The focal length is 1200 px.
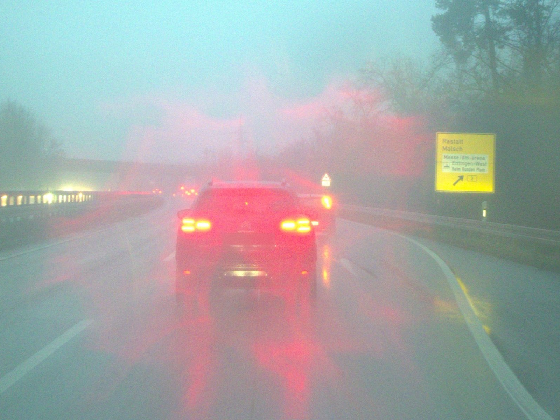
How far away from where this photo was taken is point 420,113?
148 ft

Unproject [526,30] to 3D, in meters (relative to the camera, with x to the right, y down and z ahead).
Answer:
(9.15, -6.60, 44.36)

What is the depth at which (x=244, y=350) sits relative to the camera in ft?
45.9

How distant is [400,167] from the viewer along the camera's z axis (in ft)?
149

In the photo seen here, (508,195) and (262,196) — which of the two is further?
(508,195)

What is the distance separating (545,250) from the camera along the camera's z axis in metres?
44.6

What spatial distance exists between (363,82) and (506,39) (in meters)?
5.57

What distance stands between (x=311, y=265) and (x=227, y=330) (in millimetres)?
1245

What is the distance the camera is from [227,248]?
46.1ft

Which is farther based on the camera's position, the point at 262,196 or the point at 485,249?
the point at 485,249

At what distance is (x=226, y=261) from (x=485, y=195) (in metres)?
32.1

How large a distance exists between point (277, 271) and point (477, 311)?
105 feet

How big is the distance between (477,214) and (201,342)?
32.1 metres

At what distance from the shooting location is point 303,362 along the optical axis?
1405cm

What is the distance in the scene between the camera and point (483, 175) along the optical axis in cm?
4502

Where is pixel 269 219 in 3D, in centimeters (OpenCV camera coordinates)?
(-12, 11, 1406)

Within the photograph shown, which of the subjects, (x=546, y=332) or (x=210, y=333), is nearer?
(x=210, y=333)

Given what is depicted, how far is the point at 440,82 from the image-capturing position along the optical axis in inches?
1771

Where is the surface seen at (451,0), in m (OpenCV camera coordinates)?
(6.36, -7.72, 44.46)

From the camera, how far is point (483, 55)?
44646 mm

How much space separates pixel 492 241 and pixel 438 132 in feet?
14.9
